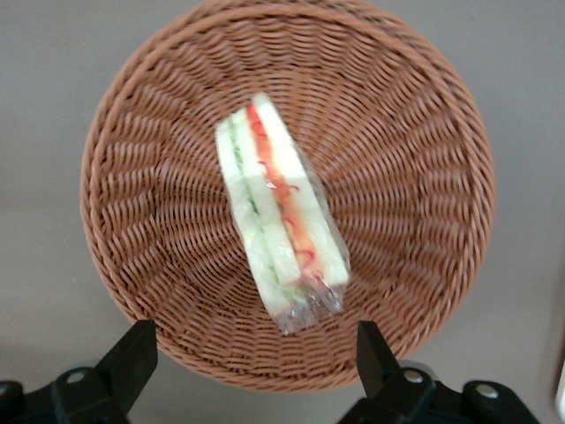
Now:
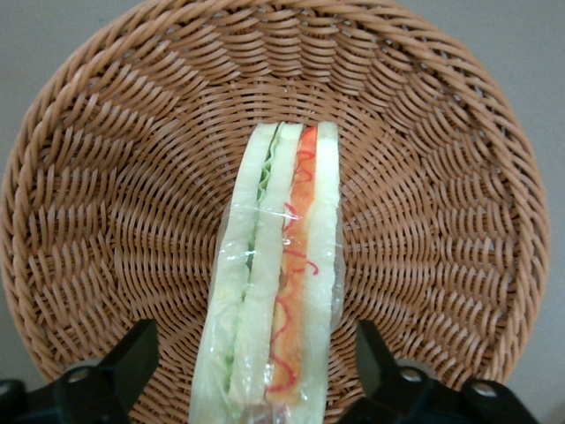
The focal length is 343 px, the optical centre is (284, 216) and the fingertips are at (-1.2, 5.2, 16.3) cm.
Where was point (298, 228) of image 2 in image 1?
[273, 170]
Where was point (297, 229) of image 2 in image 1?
[273, 171]
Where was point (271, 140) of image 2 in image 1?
[229, 130]
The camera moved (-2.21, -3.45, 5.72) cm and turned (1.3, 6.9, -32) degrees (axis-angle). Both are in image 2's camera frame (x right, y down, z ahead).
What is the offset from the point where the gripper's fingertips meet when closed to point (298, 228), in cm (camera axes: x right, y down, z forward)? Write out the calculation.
Match in image 1: (273, 170)
Lens distortion: small
Without the rotation = (273, 170) rotated by (-1.3, -6.9, 32) degrees = (258, 167)
Disparity in y = 167 - 228 = -61 px
Pixels from centre = 167 - 216 = -49 px
Depth = (focal length * move down - pixels from centre * move ahead) / disparity = (343 * (-3.45) - (-49) * 5.72) / (-61) = (-1183.35 - (-280.28)) / (-61) = -903.07 / (-61) = 14.8 cm
Right of the camera = (x - centre x) * depth / focal length = (298 - 284) * 14.8 / 343 = 0.6 cm
Down from the camera = (y - centre y) * depth / focal length = (228 - 216) * 14.8 / 343 = 0.5 cm
From the fingertips = (right, down, depth) - fingertips = (0.6, 0.5, 14.8) - (-1.2, 5.2, 16.3) = (1.8, -4.7, -1.5) cm
Is that point where the fingertips would close? no
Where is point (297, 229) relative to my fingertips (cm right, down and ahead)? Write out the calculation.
Match in image 1: (273, 171)
Lens distortion: small
Without the rotation = (273, 171) rotated by (-1.3, -6.9, 32) degrees = (257, 168)
Disparity in y = 168 - 229 = -61 px
Pixels from centre = 168 - 216 = -48 px
Depth = (focal length * move down - pixels from centre * move ahead) / disparity = (343 * (-3.45) - (-48) * 5.72) / (-61) = (-1183.35 - (-274.56)) / (-61) = -908.79 / (-61) = 14.9 cm
Right of the camera = (x - centre x) * depth / focal length = (297 - 284) * 14.9 / 343 = 0.6 cm
Down from the camera = (y - centre y) * depth / focal length = (229 - 216) * 14.9 / 343 = 0.6 cm
From the fingertips = (right, down, depth) - fingertips = (0.6, 0.6, 14.9) - (-1.2, 5.2, 16.3) = (1.8, -4.6, -1.4) cm
Is that point where the fingertips would close? no
